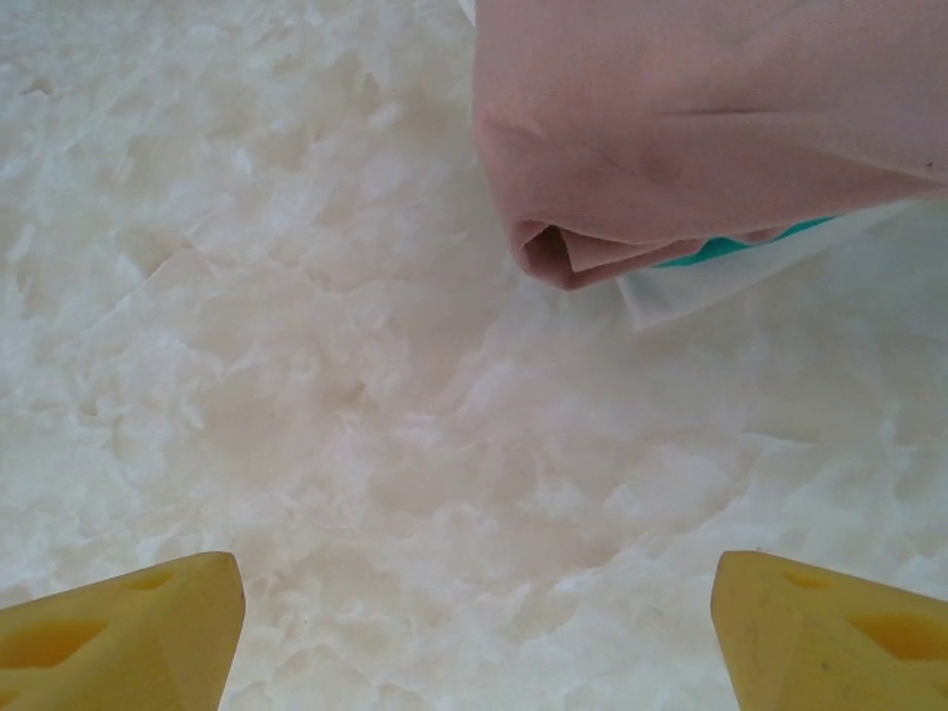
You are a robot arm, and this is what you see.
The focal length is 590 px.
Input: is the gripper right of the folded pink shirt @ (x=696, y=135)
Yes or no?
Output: no
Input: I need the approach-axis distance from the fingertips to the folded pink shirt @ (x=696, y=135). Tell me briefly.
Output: The approach-axis offset between the TCP and the folded pink shirt @ (x=696, y=135) is 3.0 inches.
